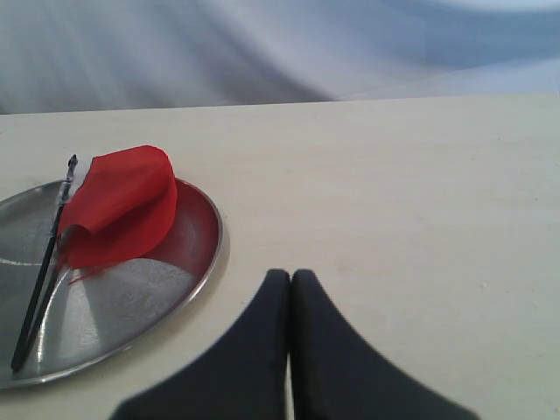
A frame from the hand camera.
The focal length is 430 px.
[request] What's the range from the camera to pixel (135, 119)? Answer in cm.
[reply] 66.1
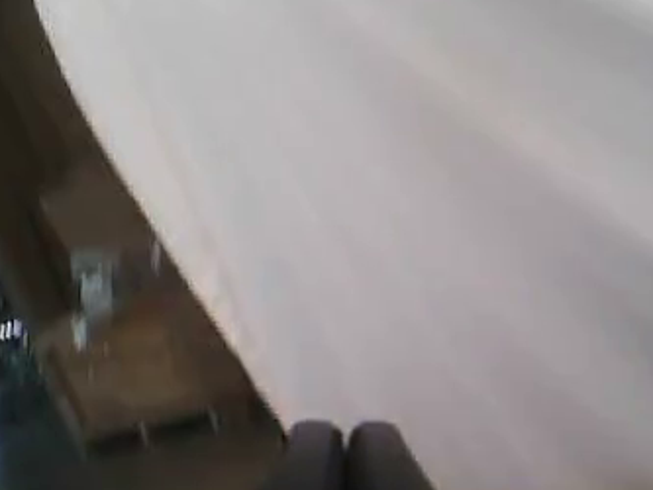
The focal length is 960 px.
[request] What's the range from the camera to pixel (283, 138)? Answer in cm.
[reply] 102.5
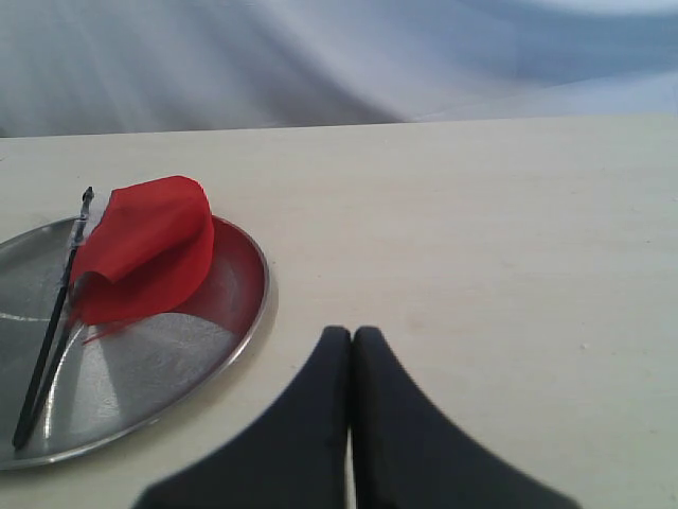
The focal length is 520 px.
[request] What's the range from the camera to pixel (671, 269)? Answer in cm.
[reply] 42.3
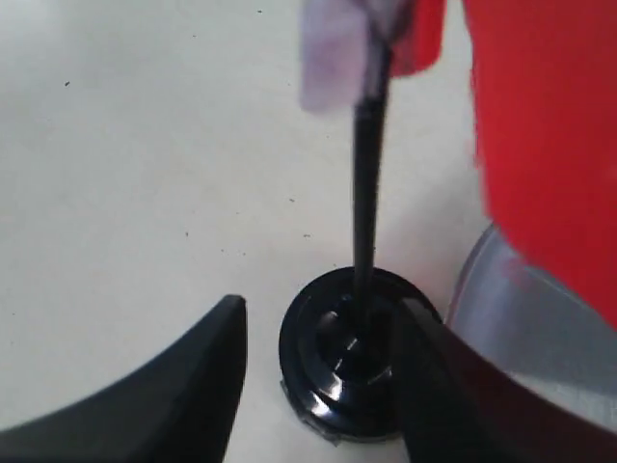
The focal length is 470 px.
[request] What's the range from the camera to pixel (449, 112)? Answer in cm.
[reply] 27.3
